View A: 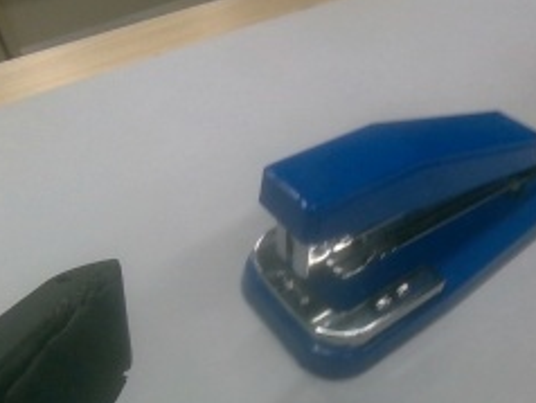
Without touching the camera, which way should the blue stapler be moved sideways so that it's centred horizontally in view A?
left
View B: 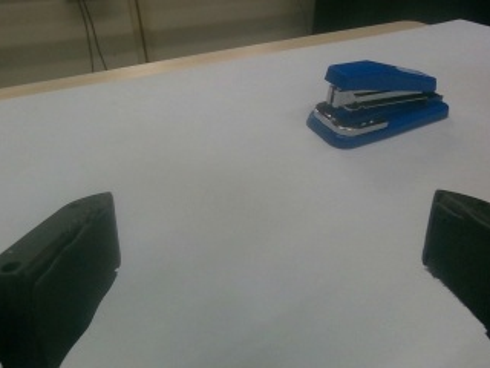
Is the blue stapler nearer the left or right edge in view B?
right
